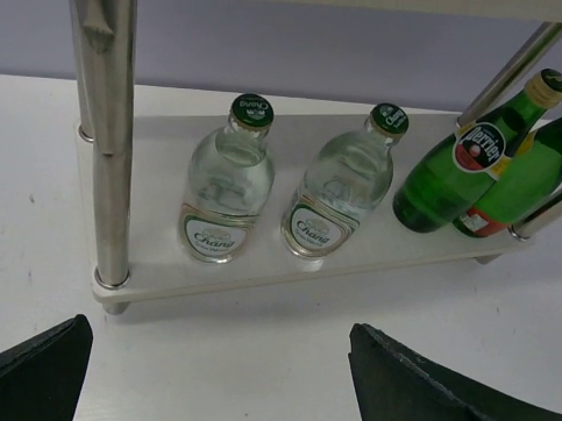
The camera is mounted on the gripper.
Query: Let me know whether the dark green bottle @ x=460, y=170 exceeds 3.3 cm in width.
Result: Yes
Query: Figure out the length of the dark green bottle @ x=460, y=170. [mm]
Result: 184 mm
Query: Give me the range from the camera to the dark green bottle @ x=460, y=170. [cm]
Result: 41 cm
